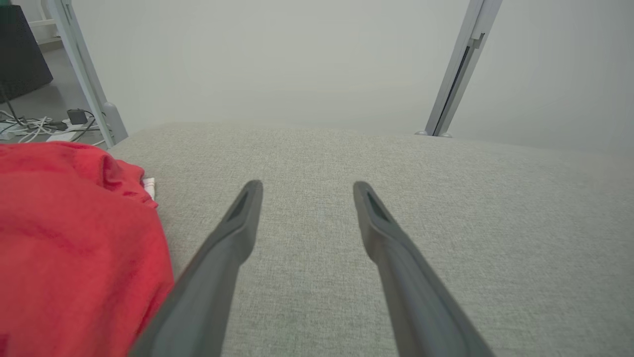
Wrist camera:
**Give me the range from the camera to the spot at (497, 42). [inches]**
22.1 inches.

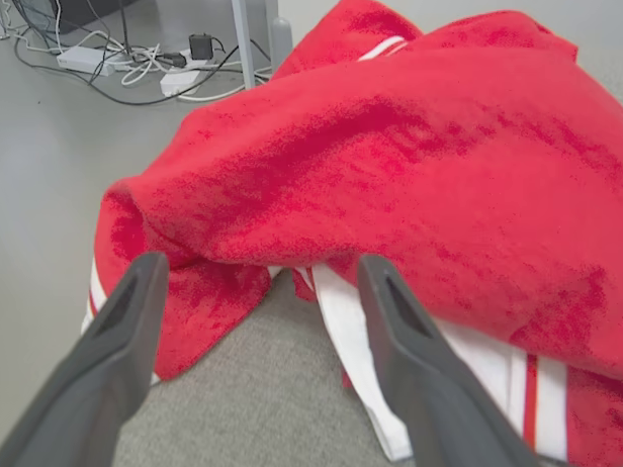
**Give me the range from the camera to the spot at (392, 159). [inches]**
7.5 inches.

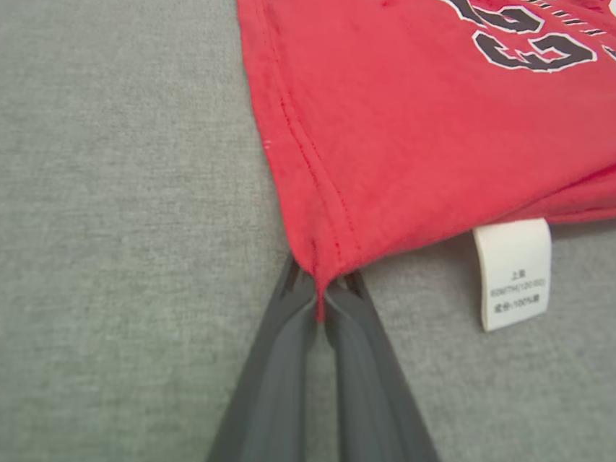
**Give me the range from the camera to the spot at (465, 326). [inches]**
4.2 inches.

